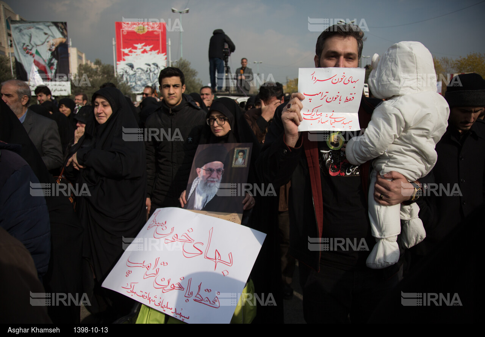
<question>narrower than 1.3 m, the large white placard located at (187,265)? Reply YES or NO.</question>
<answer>YES</answer>
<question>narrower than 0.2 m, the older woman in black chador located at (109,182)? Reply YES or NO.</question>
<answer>NO</answer>
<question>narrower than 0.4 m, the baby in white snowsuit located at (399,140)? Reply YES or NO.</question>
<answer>YES</answer>
